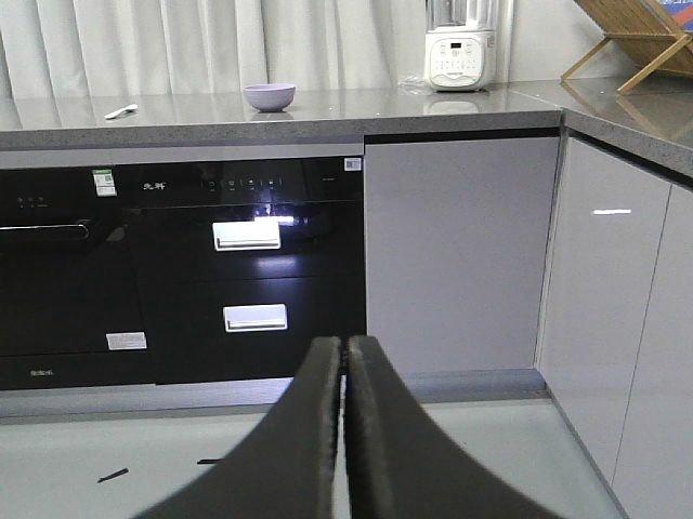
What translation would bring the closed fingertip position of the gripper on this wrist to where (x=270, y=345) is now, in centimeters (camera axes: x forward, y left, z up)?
(135.0, 20.5, -24.5)

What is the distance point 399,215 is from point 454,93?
470 millimetres

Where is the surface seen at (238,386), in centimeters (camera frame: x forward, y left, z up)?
(152.6, 30.0, -40.0)

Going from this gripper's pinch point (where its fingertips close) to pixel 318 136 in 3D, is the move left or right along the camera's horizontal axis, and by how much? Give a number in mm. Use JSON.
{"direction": "left", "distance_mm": 62}

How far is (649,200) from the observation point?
922mm

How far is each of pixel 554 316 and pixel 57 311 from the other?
49.61 inches

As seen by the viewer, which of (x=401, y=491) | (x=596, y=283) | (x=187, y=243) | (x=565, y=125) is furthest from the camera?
(x=187, y=243)

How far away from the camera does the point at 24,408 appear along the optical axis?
153.5 centimetres

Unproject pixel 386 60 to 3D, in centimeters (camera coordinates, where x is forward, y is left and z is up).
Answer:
(179.0, -13.3, 61.0)

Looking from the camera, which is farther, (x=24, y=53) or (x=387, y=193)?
(x=24, y=53)

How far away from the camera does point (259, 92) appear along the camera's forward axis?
51.29 inches

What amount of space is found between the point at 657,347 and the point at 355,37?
129.9cm

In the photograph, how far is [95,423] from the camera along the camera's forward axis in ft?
5.04

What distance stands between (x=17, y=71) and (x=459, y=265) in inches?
61.03

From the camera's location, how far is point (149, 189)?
4.232 ft

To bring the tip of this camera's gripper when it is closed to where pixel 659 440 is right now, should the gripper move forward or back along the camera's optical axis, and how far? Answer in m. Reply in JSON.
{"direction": "forward", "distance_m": 0.795}

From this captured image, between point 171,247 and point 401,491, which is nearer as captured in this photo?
point 401,491

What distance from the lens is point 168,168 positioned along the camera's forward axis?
1271 mm

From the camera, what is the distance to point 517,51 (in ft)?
5.82

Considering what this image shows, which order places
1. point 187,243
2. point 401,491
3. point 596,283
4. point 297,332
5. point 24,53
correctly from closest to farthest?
point 401,491, point 596,283, point 187,243, point 297,332, point 24,53

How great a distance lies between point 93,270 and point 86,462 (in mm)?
492

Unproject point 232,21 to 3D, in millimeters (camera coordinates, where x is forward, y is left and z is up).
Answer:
(1753, 365, 722)

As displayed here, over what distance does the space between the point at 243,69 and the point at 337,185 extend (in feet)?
2.37

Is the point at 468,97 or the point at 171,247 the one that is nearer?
the point at 171,247

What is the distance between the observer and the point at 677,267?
85.1cm

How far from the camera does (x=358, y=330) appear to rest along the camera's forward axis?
1459 millimetres

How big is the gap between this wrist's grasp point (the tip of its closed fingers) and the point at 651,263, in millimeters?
952
